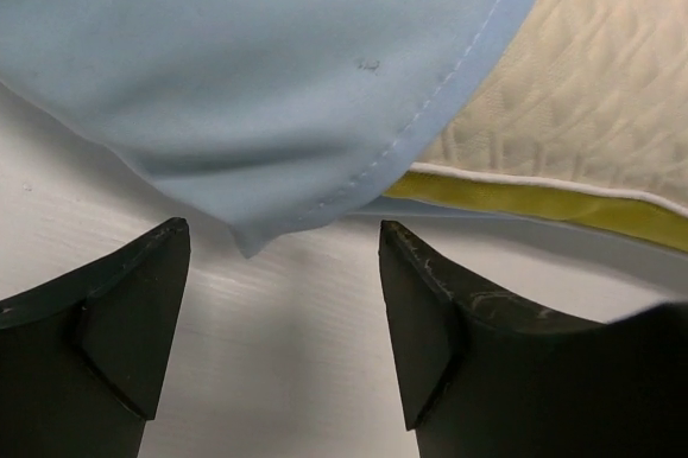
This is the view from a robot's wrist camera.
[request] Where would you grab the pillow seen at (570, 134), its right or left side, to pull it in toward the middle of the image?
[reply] left
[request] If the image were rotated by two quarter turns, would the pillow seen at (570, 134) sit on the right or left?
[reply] left
